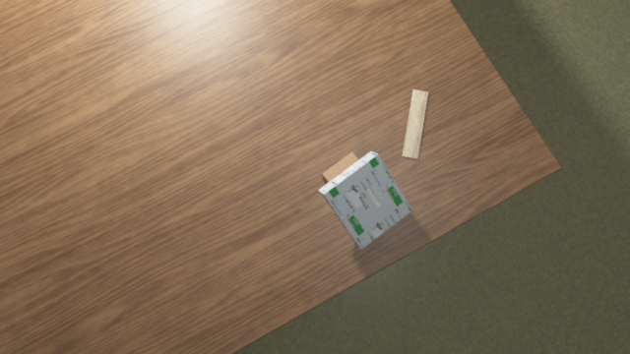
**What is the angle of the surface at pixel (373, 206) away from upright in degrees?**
60

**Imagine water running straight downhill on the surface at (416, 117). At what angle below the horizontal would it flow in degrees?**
0

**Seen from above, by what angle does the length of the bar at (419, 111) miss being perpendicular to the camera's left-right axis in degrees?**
15

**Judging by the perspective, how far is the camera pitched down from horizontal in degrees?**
78

